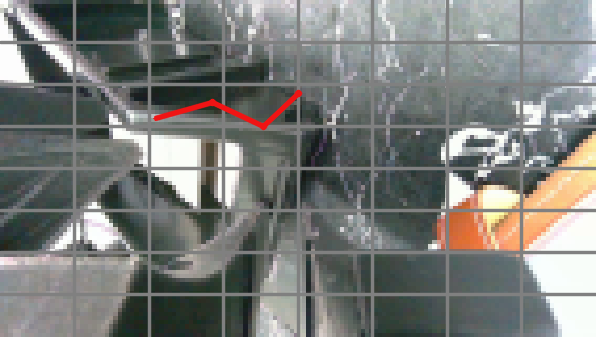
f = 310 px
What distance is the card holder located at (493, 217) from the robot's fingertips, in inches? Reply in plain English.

It measures 3.4 in.

